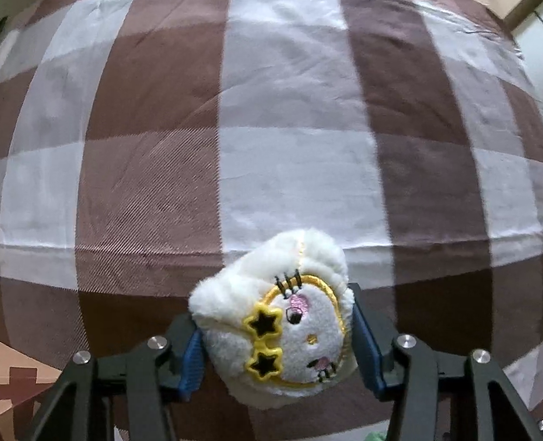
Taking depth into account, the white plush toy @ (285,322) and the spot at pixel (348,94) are 16.4cm apart.
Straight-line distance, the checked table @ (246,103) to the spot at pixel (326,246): 11.9cm.
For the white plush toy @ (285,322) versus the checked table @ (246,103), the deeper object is the checked table.
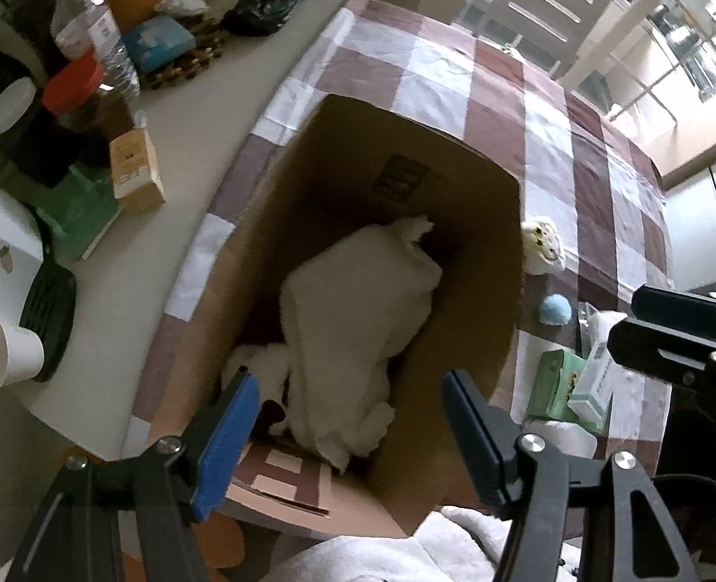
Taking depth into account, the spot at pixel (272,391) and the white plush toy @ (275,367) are 2.0cm apart.
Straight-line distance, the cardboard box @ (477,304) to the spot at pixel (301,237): 17.8cm.
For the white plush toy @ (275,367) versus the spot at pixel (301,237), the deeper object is the spot at pixel (301,237).
